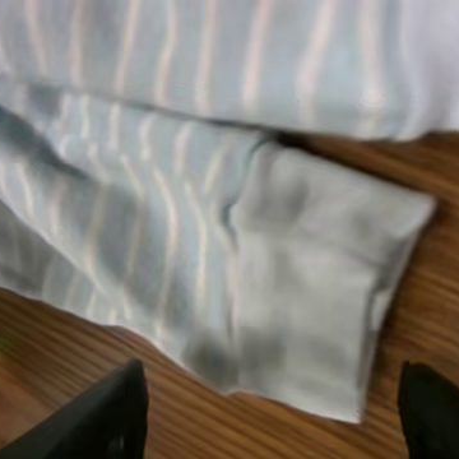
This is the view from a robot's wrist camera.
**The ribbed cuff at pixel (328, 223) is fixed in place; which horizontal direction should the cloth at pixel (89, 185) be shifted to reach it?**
Right.

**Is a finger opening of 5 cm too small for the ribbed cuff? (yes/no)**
No.

